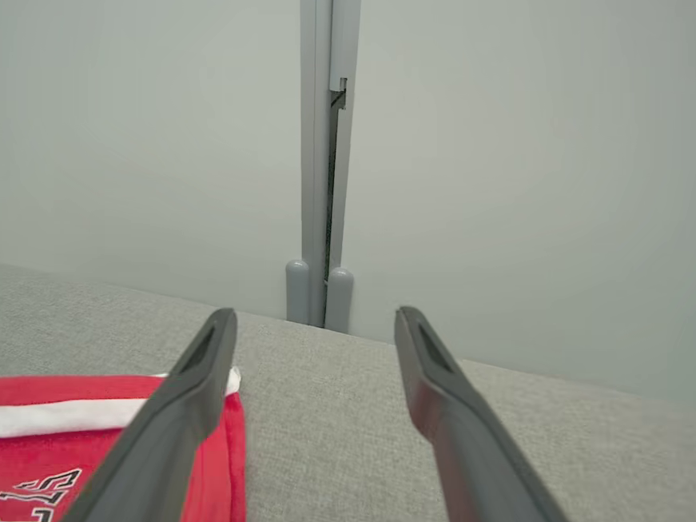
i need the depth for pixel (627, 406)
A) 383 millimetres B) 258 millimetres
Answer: B
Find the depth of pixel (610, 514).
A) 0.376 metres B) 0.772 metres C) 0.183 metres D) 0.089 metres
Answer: C
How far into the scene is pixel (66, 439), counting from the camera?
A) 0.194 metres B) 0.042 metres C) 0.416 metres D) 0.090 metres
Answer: A
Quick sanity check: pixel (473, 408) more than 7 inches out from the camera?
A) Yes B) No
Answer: B
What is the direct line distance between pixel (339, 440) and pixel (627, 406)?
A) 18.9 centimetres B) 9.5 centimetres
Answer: A
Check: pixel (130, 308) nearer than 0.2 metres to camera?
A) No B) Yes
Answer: A
